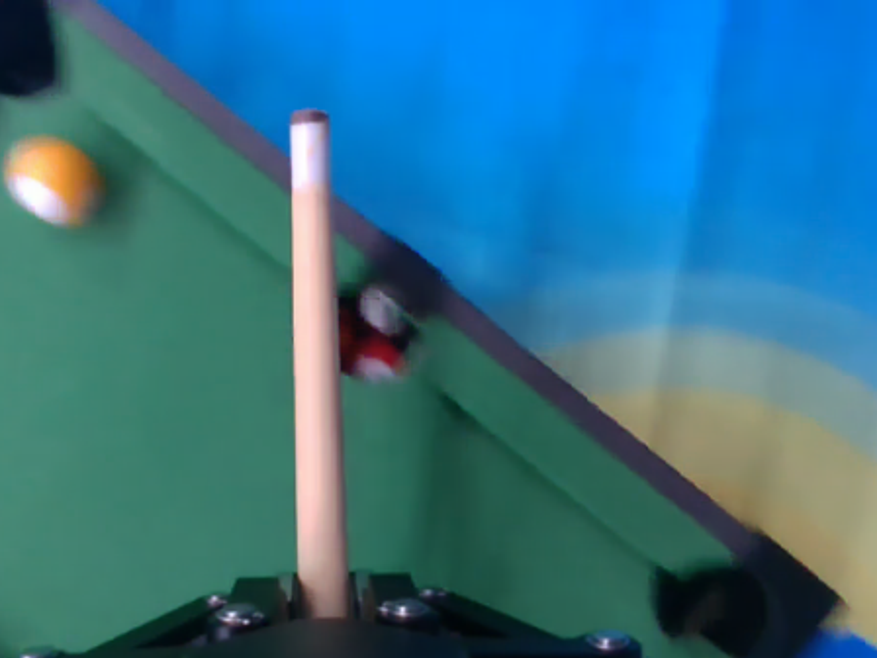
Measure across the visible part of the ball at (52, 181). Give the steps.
Actual size ≈ 2.6 cm
Opposite edges: (31, 213), (75, 147)
Size in pixels = √((75 − 31)² + (213 − 147)²) = 79 px
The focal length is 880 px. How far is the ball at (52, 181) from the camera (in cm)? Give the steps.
Depth = focal length × actual size ÷ size in pixels = 880 × 2.6 ÷ 79 = 29.0 cm
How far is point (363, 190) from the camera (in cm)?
35.4
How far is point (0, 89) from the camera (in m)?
0.303
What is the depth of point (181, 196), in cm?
29.8
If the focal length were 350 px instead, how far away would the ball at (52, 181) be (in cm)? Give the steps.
Depth = focal length × actual size ÷ size in pixels = 350 × 2.6 ÷ 79 = 11.5 cm
